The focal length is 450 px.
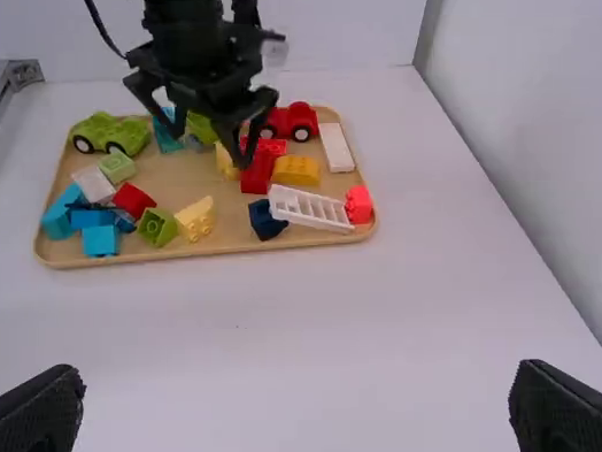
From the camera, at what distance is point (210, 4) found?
1.084ft

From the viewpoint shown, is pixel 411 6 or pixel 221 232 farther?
pixel 411 6

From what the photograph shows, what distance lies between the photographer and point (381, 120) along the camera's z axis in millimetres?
691

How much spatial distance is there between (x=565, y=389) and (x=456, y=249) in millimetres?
460

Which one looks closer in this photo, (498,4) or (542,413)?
(542,413)

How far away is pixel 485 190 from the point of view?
59.1cm

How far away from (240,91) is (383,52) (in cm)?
49.7

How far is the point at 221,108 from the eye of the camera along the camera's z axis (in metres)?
0.356

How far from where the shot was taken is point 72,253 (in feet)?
1.572

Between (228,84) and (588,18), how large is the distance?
14.89 inches

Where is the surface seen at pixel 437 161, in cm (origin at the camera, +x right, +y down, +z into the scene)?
(18.9, -9.0, 62.8)

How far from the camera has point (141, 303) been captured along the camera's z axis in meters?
0.446

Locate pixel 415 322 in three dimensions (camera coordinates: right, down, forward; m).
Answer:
(0.113, 0.096, 0.448)

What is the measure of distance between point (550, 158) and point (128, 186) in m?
0.489

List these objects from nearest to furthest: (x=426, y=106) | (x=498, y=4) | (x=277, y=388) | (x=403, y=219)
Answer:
1. (x=277, y=388)
2. (x=403, y=219)
3. (x=498, y=4)
4. (x=426, y=106)

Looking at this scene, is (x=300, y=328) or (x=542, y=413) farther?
(x=300, y=328)

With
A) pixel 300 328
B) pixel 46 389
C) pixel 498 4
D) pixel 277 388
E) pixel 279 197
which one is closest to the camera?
pixel 46 389

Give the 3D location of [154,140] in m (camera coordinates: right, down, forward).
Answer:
(-0.203, -0.118, 0.619)

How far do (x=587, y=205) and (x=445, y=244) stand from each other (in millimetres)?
151

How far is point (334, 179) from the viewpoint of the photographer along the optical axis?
58.3cm

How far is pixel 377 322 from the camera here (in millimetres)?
446

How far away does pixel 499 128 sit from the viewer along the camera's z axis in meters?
0.618
